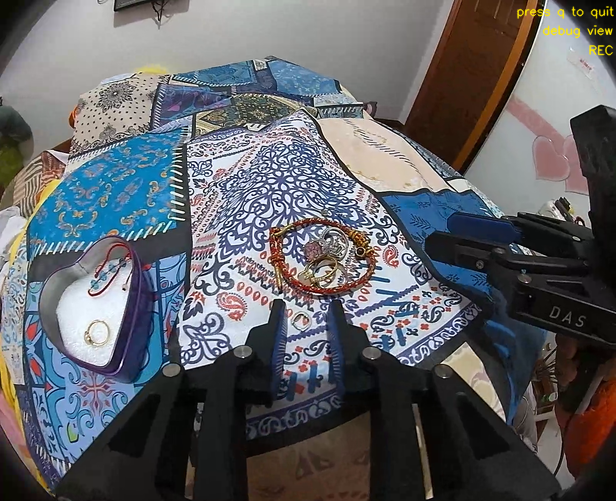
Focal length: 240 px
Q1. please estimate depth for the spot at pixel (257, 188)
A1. About 6.6 inches from the camera.

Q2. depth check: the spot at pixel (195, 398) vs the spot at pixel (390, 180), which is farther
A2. The spot at pixel (390, 180), I'd say.

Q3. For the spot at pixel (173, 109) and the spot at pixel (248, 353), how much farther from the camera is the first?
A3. Roughly 13.9 inches.

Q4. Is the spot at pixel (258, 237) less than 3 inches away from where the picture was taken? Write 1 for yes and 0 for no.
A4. 0

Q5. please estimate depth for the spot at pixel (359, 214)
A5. About 6.9 inches.

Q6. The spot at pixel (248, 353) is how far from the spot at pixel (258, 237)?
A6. Estimated: 3.1 inches.

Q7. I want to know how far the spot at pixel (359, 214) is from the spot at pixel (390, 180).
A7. I'd say 3.4 inches.

